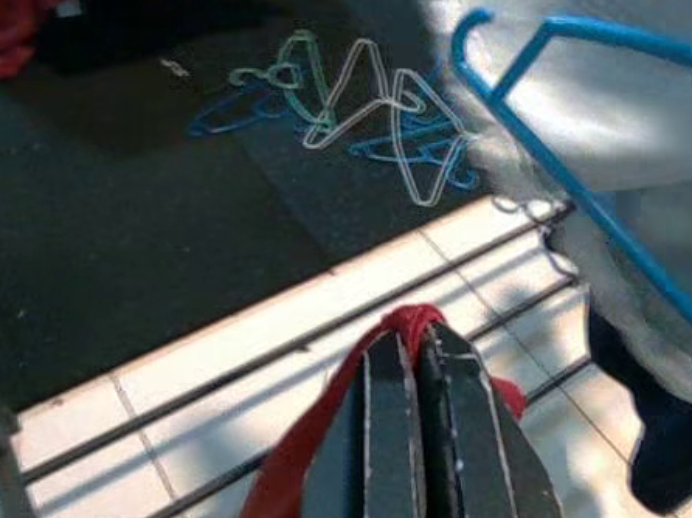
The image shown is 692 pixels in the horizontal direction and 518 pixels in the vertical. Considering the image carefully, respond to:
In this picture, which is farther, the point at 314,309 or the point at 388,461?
the point at 314,309

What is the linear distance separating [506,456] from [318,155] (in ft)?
3.76

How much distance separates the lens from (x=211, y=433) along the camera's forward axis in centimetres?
85.2

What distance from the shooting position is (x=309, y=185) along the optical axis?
1149 millimetres

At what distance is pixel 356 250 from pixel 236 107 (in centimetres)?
40.9

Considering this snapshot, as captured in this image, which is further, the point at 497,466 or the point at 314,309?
the point at 314,309

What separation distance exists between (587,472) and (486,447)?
0.91m

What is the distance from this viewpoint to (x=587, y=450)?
2.952 feet

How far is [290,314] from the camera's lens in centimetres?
98.0

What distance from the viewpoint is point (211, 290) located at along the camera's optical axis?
989 millimetres

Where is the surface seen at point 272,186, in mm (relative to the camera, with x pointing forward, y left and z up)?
(1137, 132, 130)

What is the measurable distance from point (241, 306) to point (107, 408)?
0.24 metres

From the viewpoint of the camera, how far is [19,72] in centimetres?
125.0

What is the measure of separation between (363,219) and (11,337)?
573 millimetres

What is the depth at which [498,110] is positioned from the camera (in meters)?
0.21

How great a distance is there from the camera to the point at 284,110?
1.26 metres

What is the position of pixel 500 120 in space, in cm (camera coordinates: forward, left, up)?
(21.5, -5.3, 4.8)

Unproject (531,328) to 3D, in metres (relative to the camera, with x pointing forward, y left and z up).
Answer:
(1.005, -0.298, -0.111)

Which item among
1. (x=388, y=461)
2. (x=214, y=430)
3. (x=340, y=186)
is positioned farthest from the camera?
(x=340, y=186)

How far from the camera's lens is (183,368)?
0.90 m

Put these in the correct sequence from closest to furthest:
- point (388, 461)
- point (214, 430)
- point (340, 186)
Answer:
1. point (388, 461)
2. point (214, 430)
3. point (340, 186)

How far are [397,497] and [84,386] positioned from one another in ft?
2.93

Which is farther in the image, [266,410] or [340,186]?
[340,186]
